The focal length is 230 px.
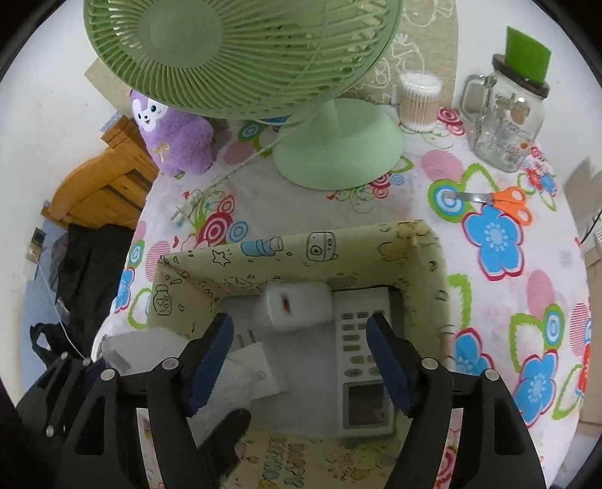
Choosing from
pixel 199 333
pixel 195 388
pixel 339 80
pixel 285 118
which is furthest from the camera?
pixel 285 118

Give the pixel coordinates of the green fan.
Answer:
(241, 56)

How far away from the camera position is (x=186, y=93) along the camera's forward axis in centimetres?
11.4

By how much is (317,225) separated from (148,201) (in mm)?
336

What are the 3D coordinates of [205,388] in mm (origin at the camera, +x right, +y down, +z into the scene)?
(-35, 49, 72)

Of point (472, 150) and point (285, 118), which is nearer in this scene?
point (472, 150)

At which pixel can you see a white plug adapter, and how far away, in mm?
(252, 361), 170 mm

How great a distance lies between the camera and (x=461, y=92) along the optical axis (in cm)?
22.2

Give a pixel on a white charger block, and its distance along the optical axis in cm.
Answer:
(297, 307), 15.4 cm

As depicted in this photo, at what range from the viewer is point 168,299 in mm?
158

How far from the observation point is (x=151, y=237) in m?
0.32

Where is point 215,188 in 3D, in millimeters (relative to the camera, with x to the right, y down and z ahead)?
(-121, -100, 310)

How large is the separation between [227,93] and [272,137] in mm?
218

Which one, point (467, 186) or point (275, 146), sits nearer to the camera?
point (467, 186)

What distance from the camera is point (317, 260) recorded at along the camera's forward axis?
0.445 feet

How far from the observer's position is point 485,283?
0.548 feet

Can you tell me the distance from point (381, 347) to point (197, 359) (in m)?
0.08

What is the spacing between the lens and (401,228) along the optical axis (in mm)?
111

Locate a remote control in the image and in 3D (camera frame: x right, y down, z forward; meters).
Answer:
(363, 357), at (0.048, 0.075, 0.156)

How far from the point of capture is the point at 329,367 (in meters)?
0.18

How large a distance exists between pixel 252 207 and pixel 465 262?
0.808 feet
